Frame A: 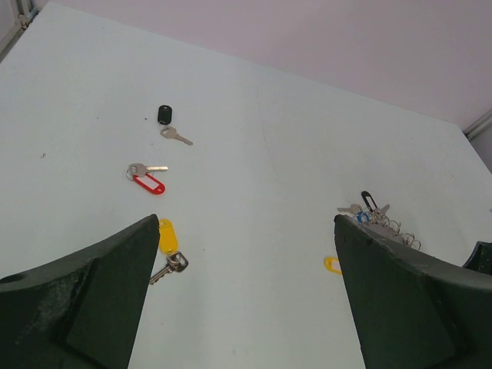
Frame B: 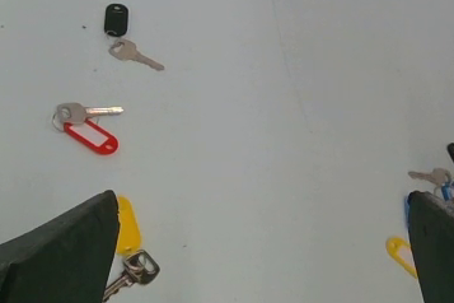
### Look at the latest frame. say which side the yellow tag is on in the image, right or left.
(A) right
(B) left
(B) left

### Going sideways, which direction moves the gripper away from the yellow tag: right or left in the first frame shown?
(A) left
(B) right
(B) right

